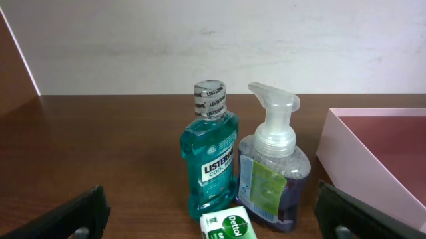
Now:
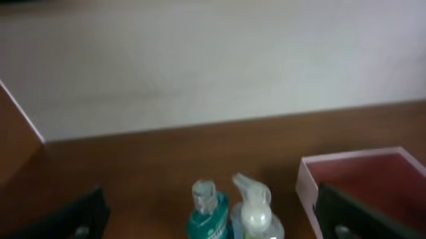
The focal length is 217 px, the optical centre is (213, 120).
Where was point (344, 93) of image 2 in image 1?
[372, 75]
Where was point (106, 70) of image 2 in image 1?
[116, 17]
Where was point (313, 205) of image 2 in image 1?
[342, 161]
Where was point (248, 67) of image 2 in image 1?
[269, 30]
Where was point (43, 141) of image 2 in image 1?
[39, 93]
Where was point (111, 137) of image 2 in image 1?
[111, 97]
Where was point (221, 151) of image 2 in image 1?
hidden
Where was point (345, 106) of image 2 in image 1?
[371, 91]
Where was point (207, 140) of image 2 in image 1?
hidden
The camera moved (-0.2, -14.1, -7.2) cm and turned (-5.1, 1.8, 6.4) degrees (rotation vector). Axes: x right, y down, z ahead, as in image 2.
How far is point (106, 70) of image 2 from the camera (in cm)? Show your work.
Match in image 1: (116, 17)
Lens distortion: small
Corrected for the turn = (116, 17) rotated by (5.1, -1.8, -6.4) degrees = (90, 3)
Parallax in y = 3 - 70 = -67 px
Pixels from centre = 3 - 120 = -117 px
Depth = (focal length * move down - pixels from centre * move ahead) / parallax = (217 * (-14.1) - (-117) * (-7.2)) / (-67) = (-3059.7 - 842.4) / (-67) = -3902.1 / (-67) = 58.2 cm
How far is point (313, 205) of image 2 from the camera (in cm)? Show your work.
Match in image 1: (342, 161)
Lens distortion: small
Corrected for the turn = (342, 161) rotated by (5.1, -1.8, -6.4) degrees = (334, 127)
Parallax in y = 127 - 205 = -78 px
Pixels from centre = 127 - 120 = 7 px
Depth = (focal length * move down - pixels from centre * move ahead) / parallax = (217 * (-14.1) - 7 * (-7.2)) / (-78) = (-3059.7 - (-50.4)) / (-78) = -3009.3 / (-78) = 38.6 cm
